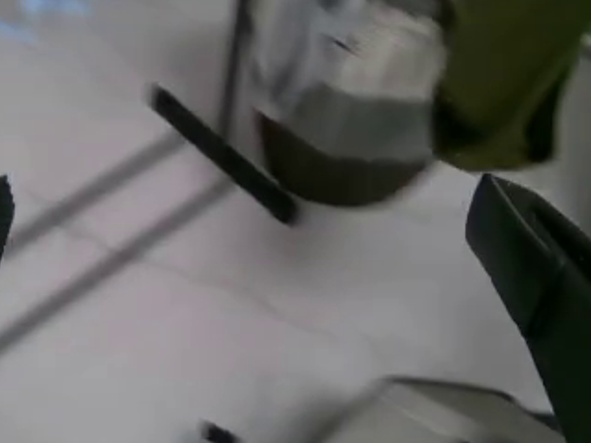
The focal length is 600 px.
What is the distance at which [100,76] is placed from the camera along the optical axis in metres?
1.242

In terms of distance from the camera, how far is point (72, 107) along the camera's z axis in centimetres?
118.1

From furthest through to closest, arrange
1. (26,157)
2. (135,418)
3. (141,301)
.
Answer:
(26,157) → (141,301) → (135,418)

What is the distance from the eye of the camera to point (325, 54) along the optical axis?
78.0 cm

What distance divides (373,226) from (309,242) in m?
0.133

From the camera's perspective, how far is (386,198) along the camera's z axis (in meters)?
1.152

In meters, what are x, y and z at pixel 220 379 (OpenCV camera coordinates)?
(-0.118, 0.248, 0.934)

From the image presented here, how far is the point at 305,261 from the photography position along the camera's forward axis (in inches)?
42.80

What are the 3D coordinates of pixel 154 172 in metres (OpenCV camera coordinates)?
(-0.272, -0.094, 1.125)

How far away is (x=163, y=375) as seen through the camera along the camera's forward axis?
917 millimetres

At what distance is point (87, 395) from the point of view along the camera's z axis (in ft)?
2.864

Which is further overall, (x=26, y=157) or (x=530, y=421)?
(x=26, y=157)

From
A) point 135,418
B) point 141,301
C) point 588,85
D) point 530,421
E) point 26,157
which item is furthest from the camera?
point 588,85

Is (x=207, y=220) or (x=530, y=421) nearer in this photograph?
(x=530, y=421)

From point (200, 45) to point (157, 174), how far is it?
39.2cm

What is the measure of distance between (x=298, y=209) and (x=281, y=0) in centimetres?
43.0

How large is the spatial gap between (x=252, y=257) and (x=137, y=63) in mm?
543

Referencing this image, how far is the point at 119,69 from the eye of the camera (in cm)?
126.5

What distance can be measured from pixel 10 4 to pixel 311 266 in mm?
867

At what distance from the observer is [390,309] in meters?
1.067

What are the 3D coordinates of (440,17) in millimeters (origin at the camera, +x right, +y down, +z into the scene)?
(179, -257, 787)

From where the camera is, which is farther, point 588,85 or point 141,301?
point 588,85

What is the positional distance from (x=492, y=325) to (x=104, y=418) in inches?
26.12
